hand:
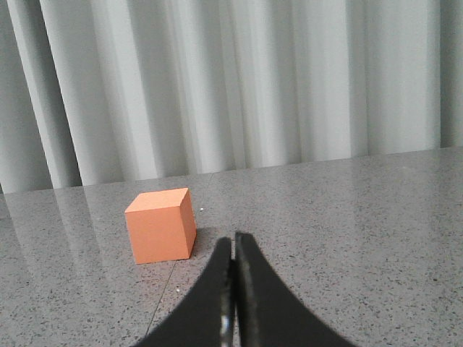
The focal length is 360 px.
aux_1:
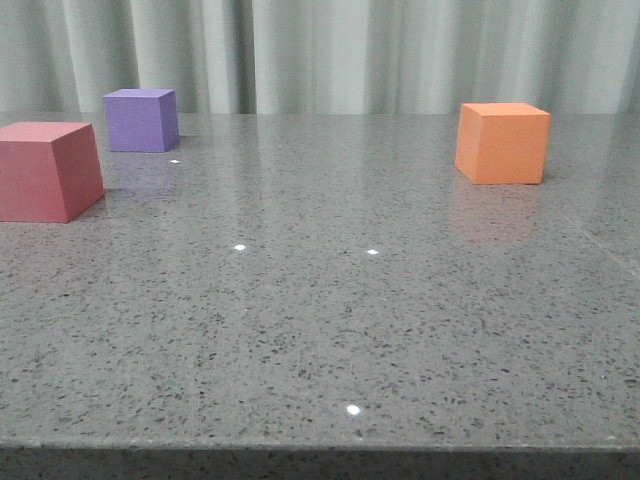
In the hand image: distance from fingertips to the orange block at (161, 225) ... 278 millimetres
